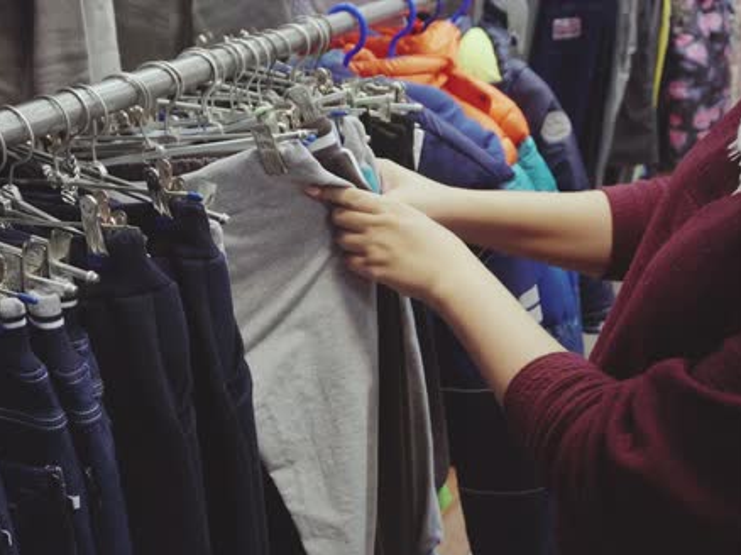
Q1. What's the distance from my viewpoint to the maroon sweater sleeve at [631, 219]? A rough figure will do.
A1. 1.5 m.

